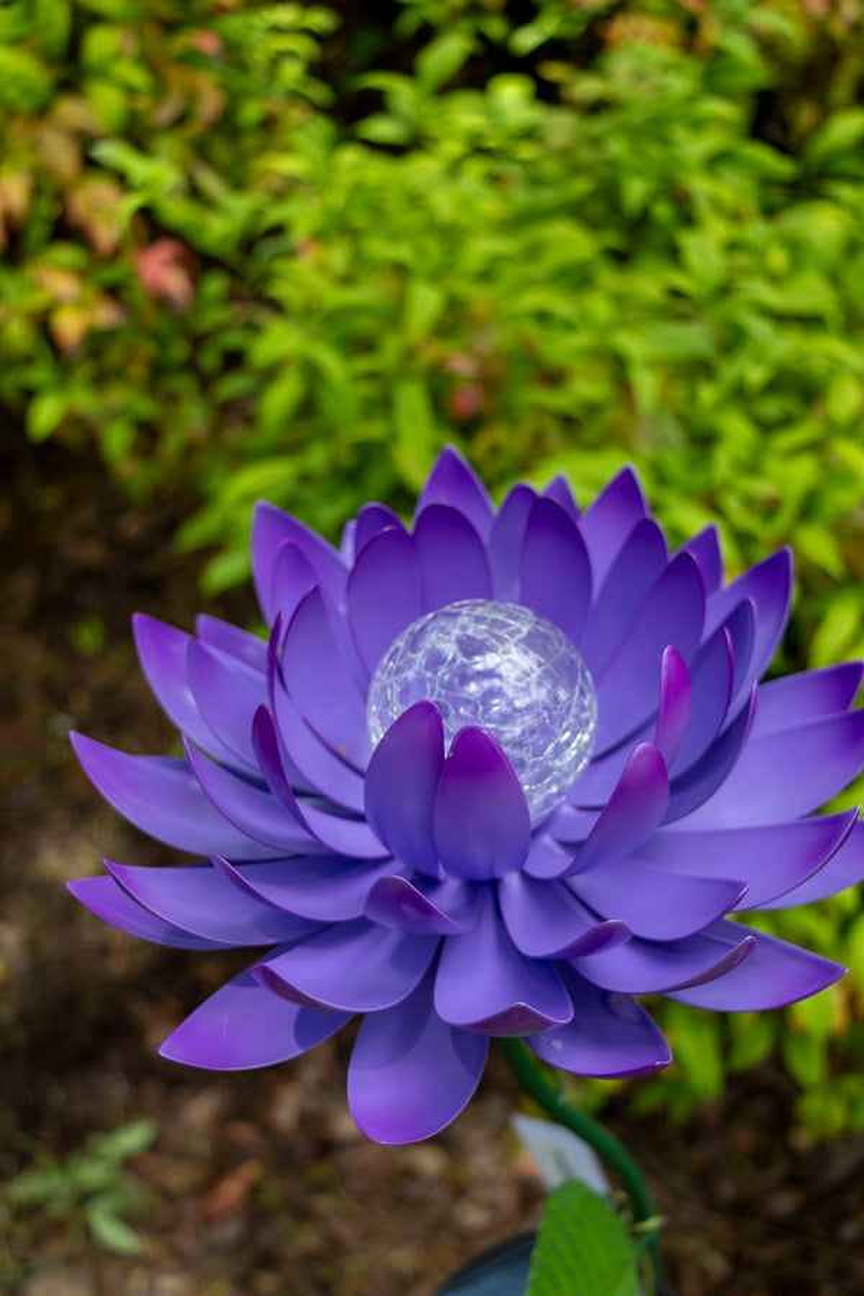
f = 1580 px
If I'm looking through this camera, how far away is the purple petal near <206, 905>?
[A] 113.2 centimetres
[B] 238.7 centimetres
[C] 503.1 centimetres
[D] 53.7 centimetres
[D] 53.7 centimetres
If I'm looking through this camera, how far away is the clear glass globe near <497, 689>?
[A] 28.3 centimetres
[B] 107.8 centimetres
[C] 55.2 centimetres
[C] 55.2 centimetres
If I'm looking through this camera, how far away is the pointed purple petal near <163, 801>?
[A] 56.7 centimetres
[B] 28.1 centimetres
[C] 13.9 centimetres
[A] 56.7 centimetres
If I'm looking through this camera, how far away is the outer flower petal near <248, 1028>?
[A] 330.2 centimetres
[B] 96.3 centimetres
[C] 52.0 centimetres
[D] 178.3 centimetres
[C] 52.0 centimetres
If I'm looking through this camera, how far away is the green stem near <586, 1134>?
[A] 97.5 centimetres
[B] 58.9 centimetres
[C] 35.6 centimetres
[B] 58.9 centimetres
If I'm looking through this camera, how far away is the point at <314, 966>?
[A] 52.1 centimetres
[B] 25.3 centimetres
[A] 52.1 centimetres
